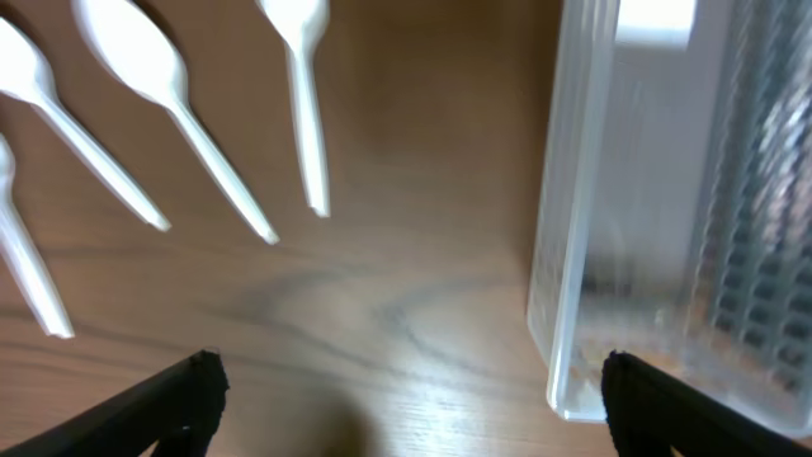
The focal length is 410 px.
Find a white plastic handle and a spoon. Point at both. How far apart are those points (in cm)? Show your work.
White plastic handle: pixel (23, 260), depth ≈ 27.4 cm
Spoon: pixel (27, 81), depth ≈ 25.5 cm
Gap in the image plane ≈ 11.5 cm
Depth gap = 27.4 - 25.5 = 1.9 cm
Straight-line distance = √(gap in the image plane² + depth gap²) = √(11.5² + 1.9²) = 11.7 cm
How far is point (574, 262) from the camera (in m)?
0.189
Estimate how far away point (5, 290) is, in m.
0.277
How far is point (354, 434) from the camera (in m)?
0.294
